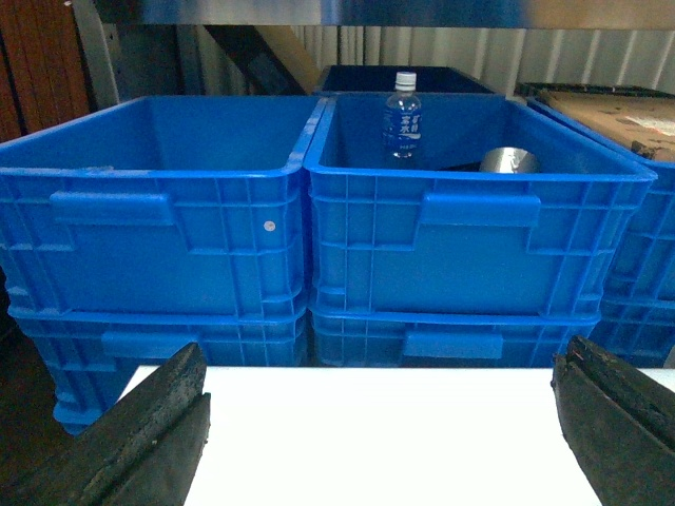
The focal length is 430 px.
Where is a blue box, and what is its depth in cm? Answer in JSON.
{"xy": [411, 241], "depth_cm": 40.5}
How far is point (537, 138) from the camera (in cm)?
60.9
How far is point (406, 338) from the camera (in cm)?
44.9
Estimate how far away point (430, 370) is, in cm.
45.0
